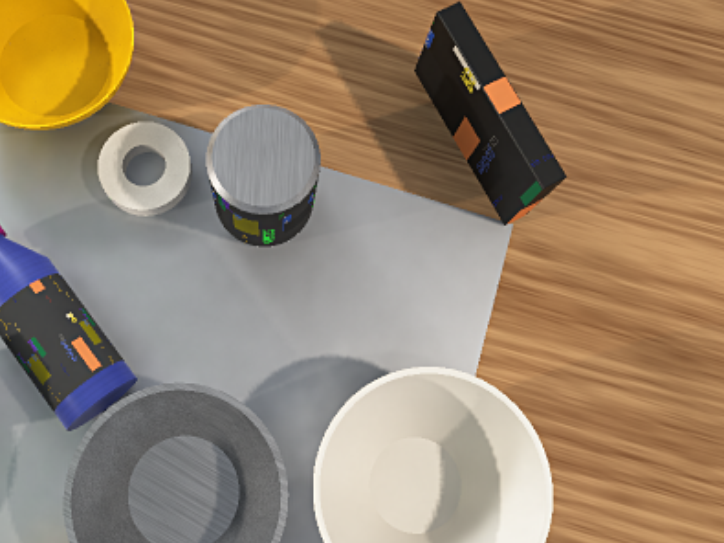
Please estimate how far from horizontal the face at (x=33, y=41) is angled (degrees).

0 deg.

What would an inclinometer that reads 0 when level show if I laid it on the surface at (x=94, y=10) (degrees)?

55 deg.

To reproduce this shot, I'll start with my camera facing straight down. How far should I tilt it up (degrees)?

12 deg.

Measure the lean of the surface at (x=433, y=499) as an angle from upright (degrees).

90 deg.

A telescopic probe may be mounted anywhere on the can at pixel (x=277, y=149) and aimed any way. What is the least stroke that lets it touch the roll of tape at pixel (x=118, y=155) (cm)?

2.0 centimeters.

